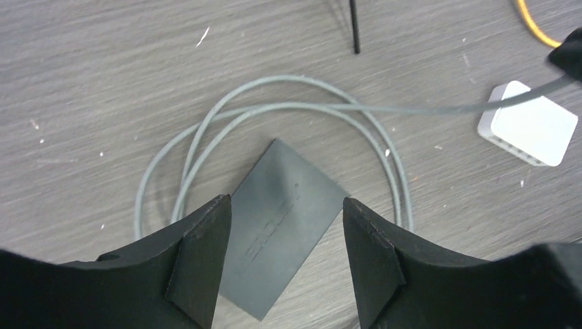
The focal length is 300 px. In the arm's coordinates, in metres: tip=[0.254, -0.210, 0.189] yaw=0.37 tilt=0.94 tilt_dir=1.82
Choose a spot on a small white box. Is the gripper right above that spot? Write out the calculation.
Small white box: pixel (528, 128)
Where the gripper would land: (263, 192)
Error right in the picture ≈ 0.308 m
Error up in the picture ≈ 0.073 m
Picture right, in the arm's axes = (cos(yaw), sin(yaw)) = (cos(0.37), sin(0.37)) = (0.932, 0.362)
Picture up, in the arm's axes = (-sin(yaw), cos(yaw)) = (-0.362, 0.932)
Move = error right × picture right + error up × picture up = 0.308 × (0.932, 0.362) + 0.073 × (-0.362, 0.932) = (0.261, 0.180) m
Goal = tip + move = (0.254, -0.210) + (0.261, 0.180) = (0.515, -0.030) m
Length of the move = √(0.261² + 0.180²) = 0.317 m
Lined up (within 0.02 m)? 0.317 ≥ 0.02, so no
